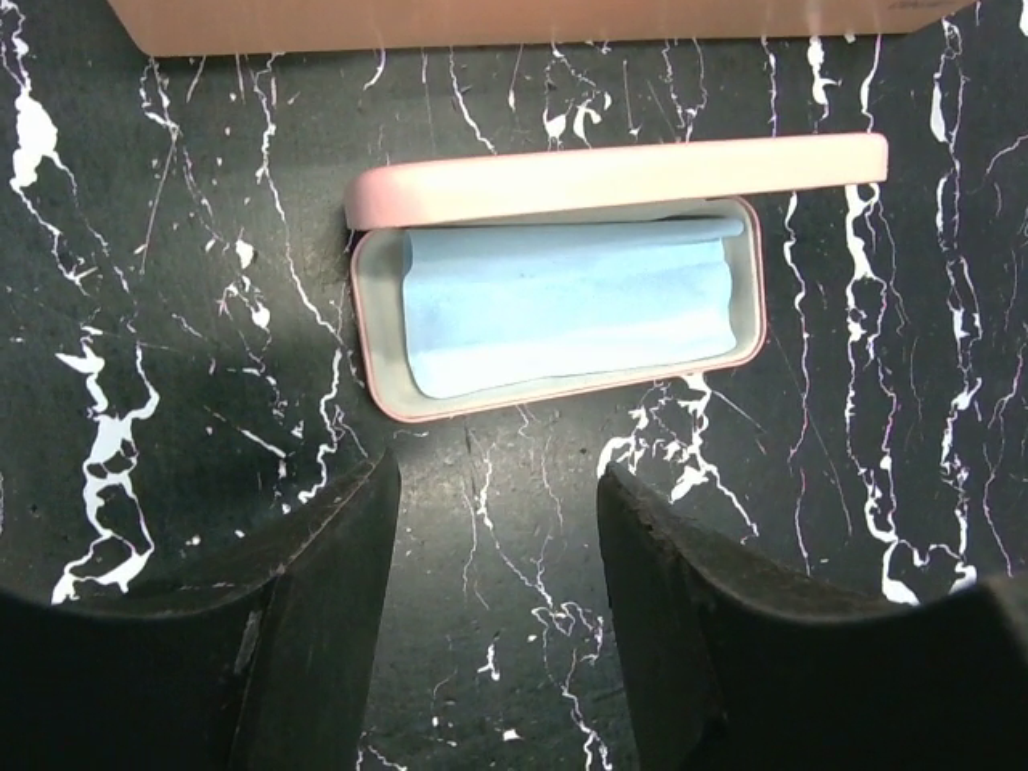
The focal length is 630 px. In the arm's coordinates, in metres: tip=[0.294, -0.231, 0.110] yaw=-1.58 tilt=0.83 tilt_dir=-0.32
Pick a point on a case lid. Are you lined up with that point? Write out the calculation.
Case lid: at (530, 183)
Where the gripper would land if lowered vertically: (427, 423)
Gap right in the picture ≈ 0.010 m
Gap up in the picture ≈ 0.068 m
Picture right, in the arm's axes = (cos(yaw), sin(yaw)) = (cos(-1.58), sin(-1.58)) = (-0.009, -1.000)
Picture up, in the arm's axes = (-sin(yaw), cos(yaw)) = (1.000, -0.009)
Move = gap right × picture right + gap up × picture up = 0.010 × (-0.009, -1.000) + 0.068 × (1.000, -0.009) = (0.068, -0.011) m
New position = tip + move = (0.294, -0.231) + (0.068, -0.011) = (0.362, -0.242) m
Distance to move = √(0.068² + (-0.011)²) = 0.069 m
Lined up (within 0.02 m)? 0.069 ≥ 0.02, so no
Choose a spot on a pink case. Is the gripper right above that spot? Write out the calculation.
Pink case: at (697, 177)
Where the gripper would land if lowered vertically: (427, 423)
Gap right in the picture ≈ 0.057 m
Gap up in the picture ≈ 0.074 m
Picture right, in the arm's axes = (cos(yaw), sin(yaw)) = (cos(-1.58), sin(-1.58)) = (-0.009, -1.000)
Picture up, in the arm's axes = (-sin(yaw), cos(yaw)) = (1.000, -0.009)
Move = gap right × picture right + gap up × picture up = 0.057 × (-0.009, -1.000) + 0.074 × (1.000, -0.009) = (0.073, -0.058) m
New position = tip + move = (0.294, -0.231) + (0.073, -0.058) = (0.367, -0.289) m
Distance to move = √(0.073² + (-0.058)²) = 0.093 m
Lined up (within 0.02 m)? 0.093 ≥ 0.02, so no
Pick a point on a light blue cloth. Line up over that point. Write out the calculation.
Light blue cloth: at (519, 304)
Where the gripper would land if lowered vertically: (427, 423)
Gap right in the picture ≈ 0.037 m
Gap up in the picture ≈ 0.043 m
Picture right, in the arm's axes = (cos(yaw), sin(yaw)) = (cos(-1.58), sin(-1.58)) = (-0.009, -1.000)
Picture up, in the arm's axes = (-sin(yaw), cos(yaw)) = (1.000, -0.009)
Move = gap right × picture right + gap up × picture up = 0.037 × (-0.009, -1.000) + 0.043 × (1.000, -0.009) = (0.043, -0.037) m
New position = tip + move = (0.294, -0.231) + (0.043, -0.037) = (0.337, -0.268) m
Distance to move = √(0.043² + (-0.037)²) = 0.057 m
Lined up already (within 0.02 m)? 0.057 ≥ 0.02, so no
